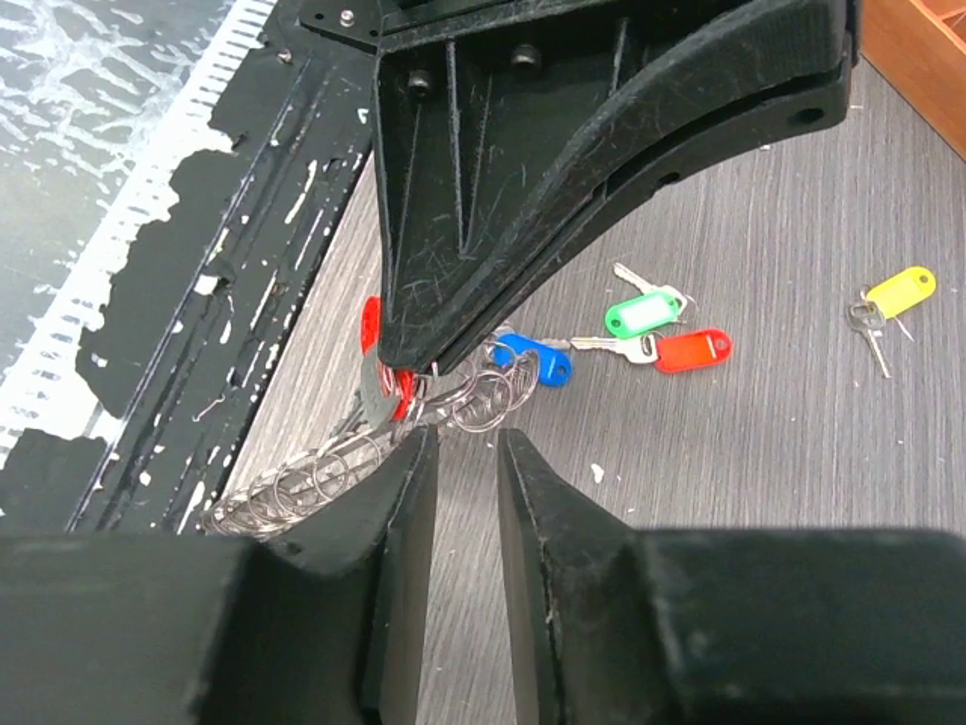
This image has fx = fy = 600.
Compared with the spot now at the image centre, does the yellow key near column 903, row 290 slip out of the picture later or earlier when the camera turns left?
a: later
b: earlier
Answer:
b
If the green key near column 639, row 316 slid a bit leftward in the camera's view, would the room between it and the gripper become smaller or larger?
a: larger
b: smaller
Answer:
b
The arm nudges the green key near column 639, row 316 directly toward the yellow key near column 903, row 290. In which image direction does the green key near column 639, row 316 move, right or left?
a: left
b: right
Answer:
b
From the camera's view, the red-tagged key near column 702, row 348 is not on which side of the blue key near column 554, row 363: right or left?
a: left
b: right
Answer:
a
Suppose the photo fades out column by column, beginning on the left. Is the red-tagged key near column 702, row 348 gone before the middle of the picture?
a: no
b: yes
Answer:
a
